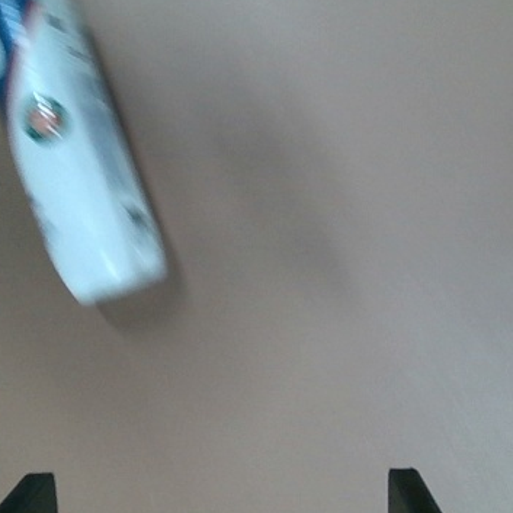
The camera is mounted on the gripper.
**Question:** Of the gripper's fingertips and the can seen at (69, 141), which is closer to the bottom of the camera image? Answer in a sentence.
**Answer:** The gripper's fingertips are nearer the bottom of the camera image than the can seen at (69, 141).

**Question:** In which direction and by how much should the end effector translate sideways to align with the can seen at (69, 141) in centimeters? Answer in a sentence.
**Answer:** For the fingers to line up with the can seen at (69, 141), the hand should shift 10.8 centimetres left.

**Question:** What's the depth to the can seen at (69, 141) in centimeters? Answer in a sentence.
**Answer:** The can seen at (69, 141) is at a depth of 35.3 centimetres.

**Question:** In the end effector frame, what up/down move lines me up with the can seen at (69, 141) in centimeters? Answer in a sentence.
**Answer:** In the gripper's own frame, the can seen at (69, 141)'s up/down displacement from the approach line is 12.0 centimetres up.

